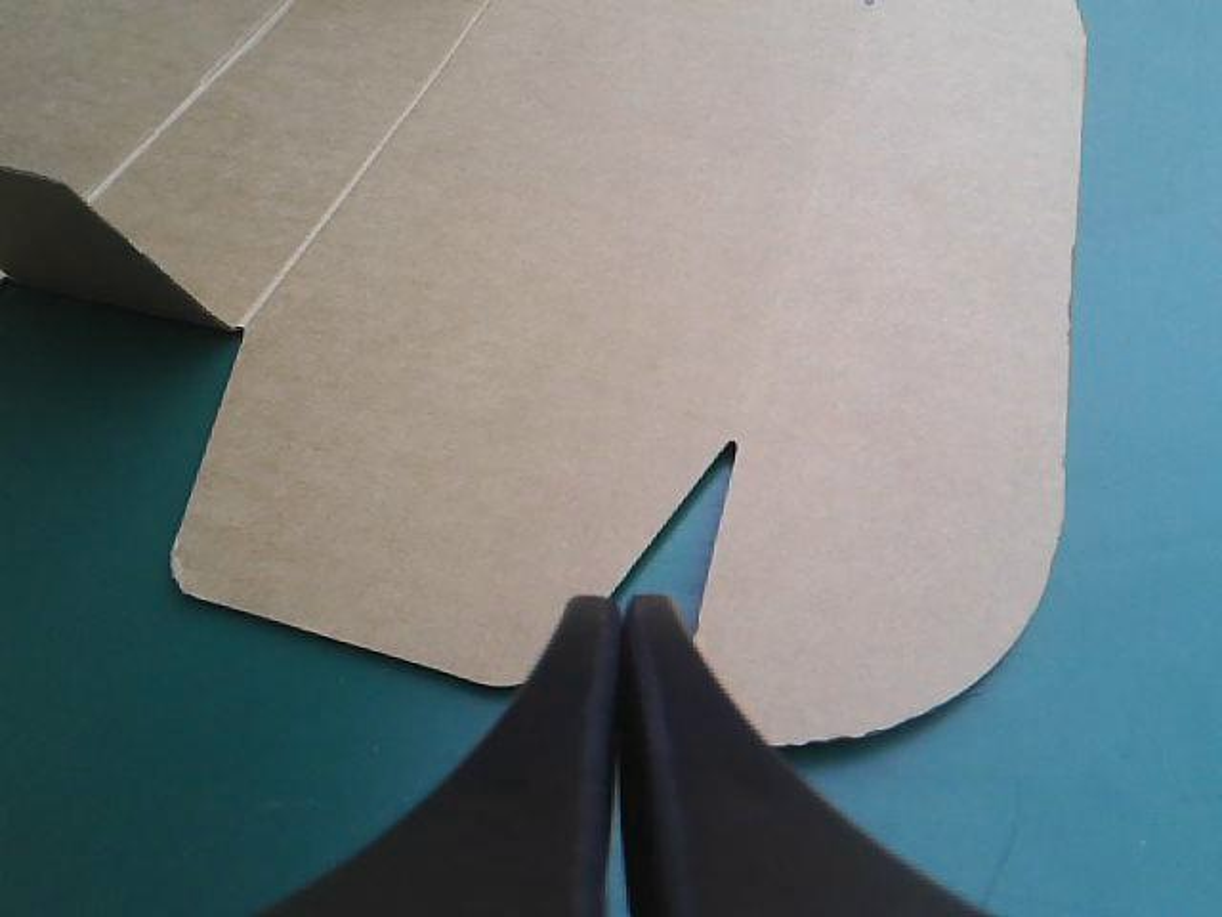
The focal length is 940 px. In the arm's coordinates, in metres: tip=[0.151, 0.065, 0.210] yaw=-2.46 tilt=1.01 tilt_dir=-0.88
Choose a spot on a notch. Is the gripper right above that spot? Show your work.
Notch: at (711, 526)
Where the gripper would land: (618, 878)
Gap right in the picture: about 0.027 m
Gap up in the picture: about 0.095 m
Picture right, in the arm's axes = (cos(yaw), sin(yaw)) = (cos(-2.46), sin(-2.46)) = (-0.777, -0.630)
Picture up, in the arm's axes = (-sin(yaw), cos(yaw)) = (0.630, -0.777)
Move = gap right * picture right + gap up * picture up = 0.027 * (-0.777, -0.630) + 0.095 * (0.630, -0.777) = (0.039, -0.091) m
Target = tip + move = (0.151, 0.065) + (0.039, -0.091) = (0.190, -0.026) m
Distance to move = sqrt(0.039^2 + (-0.091)^2) = 0.099 m
Lined up (within 0.02 m)? 0.099 >= 0.02, so no
